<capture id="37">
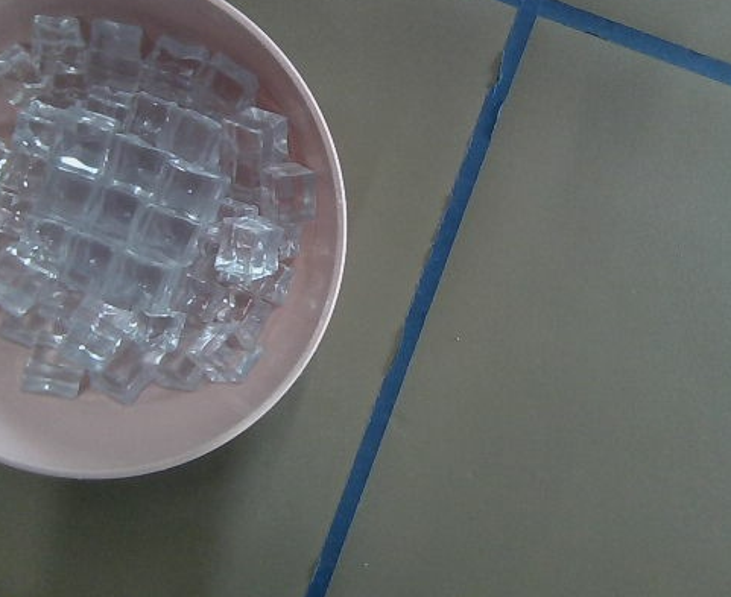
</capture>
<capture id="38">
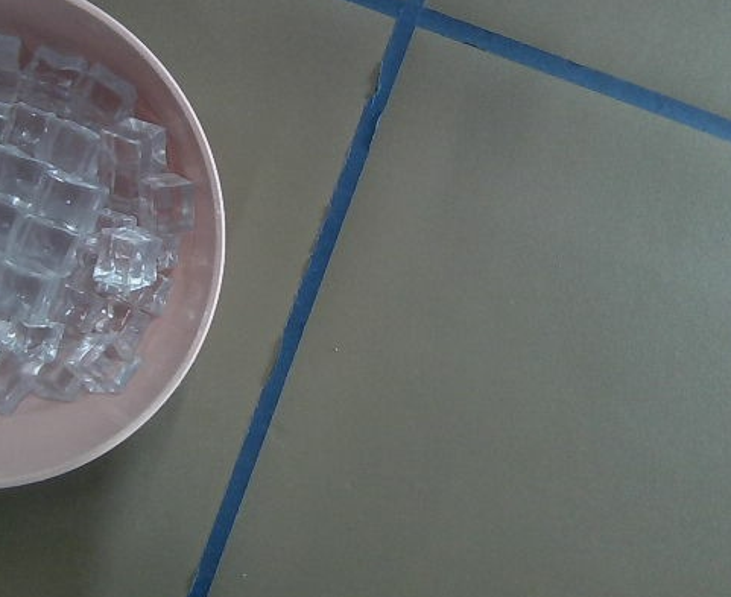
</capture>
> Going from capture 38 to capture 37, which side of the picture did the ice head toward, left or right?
right
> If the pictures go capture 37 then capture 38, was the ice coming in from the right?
yes
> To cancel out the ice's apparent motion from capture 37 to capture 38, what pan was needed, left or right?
left
